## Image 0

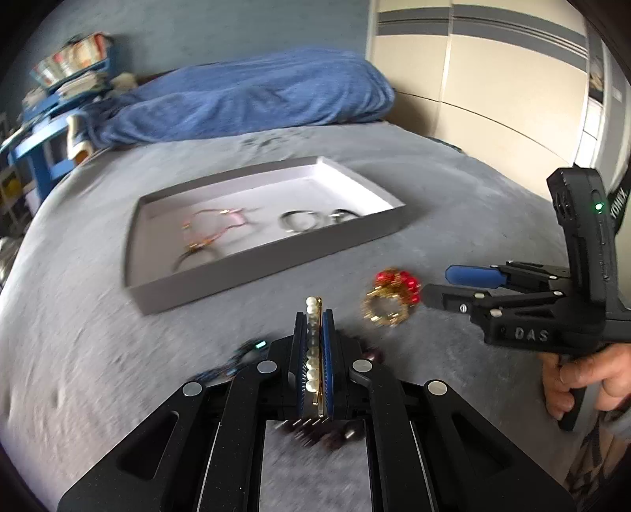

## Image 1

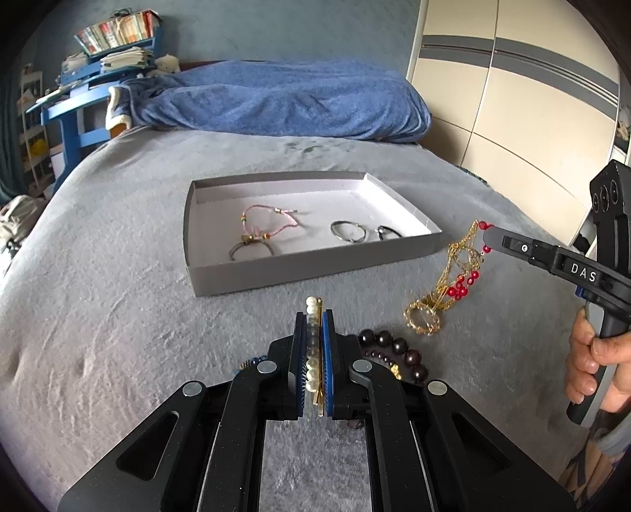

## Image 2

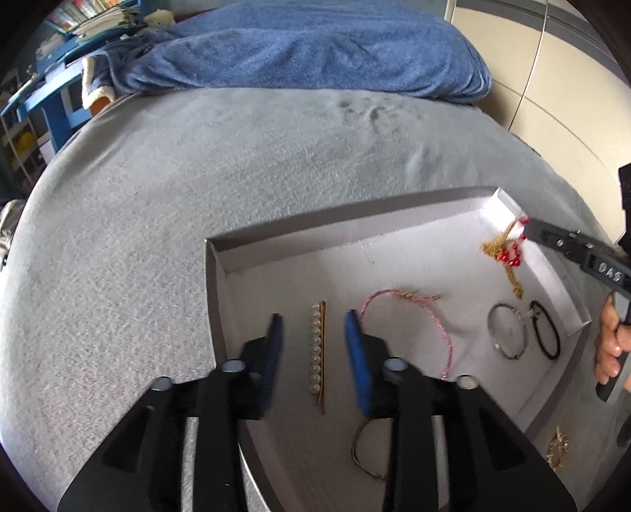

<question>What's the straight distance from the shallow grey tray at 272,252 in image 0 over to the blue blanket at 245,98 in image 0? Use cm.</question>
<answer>Approximately 83.4 centimetres.</answer>
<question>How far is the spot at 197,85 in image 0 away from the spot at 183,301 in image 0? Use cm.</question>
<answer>Approximately 107.3 centimetres.</answer>
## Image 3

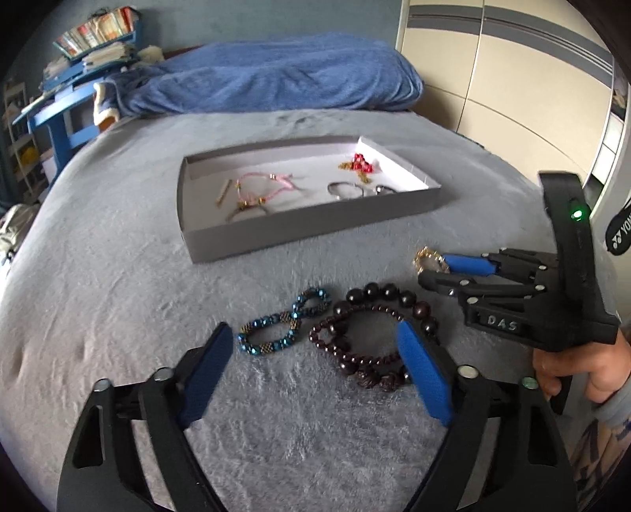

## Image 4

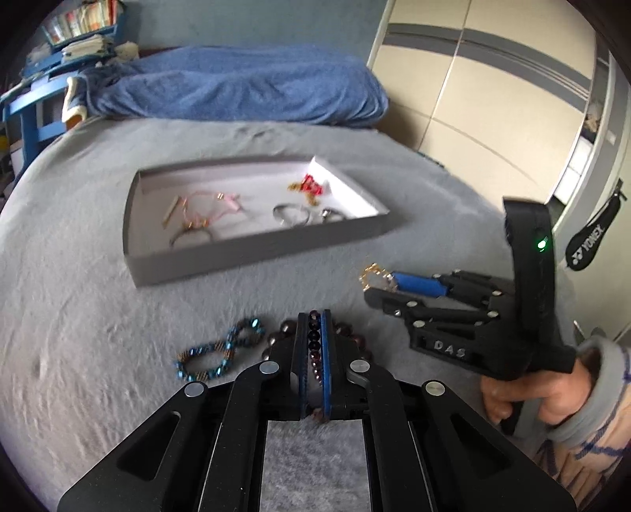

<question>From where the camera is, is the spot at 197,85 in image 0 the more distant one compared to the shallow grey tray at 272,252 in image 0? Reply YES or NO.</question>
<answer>YES.</answer>
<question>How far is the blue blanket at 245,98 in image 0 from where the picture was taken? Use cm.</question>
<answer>Approximately 73.4 centimetres.</answer>
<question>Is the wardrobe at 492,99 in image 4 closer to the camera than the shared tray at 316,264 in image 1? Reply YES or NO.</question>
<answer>NO.</answer>
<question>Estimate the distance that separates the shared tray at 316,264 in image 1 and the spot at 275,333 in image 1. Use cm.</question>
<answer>Approximately 7.4 centimetres.</answer>
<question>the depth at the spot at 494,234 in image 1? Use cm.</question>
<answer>Approximately 15.9 centimetres.</answer>
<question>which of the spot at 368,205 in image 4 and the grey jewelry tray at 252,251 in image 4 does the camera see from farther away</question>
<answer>The spot at 368,205 in image 4.</answer>
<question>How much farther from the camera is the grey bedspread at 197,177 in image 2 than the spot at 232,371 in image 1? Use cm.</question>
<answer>7.5 centimetres.</answer>
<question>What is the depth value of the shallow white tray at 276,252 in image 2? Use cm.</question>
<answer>Approximately 16.0 centimetres.</answer>
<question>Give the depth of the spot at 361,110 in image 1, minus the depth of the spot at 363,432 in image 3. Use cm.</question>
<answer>73.0 centimetres.</answer>
